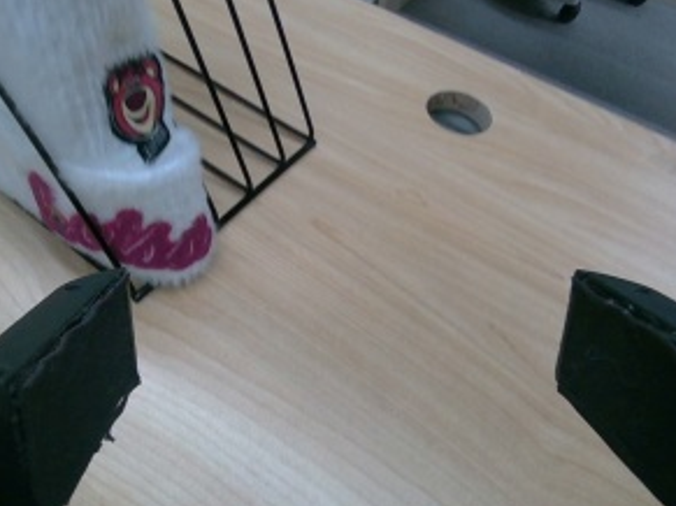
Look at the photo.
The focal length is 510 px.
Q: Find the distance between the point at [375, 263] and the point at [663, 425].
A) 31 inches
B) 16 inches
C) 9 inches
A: C
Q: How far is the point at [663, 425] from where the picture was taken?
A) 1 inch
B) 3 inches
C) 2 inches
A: B
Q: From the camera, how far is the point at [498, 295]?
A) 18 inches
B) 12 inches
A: B
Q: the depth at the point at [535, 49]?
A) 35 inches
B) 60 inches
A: B
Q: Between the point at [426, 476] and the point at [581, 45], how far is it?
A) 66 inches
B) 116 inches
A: A
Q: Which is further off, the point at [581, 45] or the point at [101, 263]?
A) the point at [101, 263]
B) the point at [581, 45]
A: B
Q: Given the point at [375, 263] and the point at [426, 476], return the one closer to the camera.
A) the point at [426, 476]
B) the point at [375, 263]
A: A
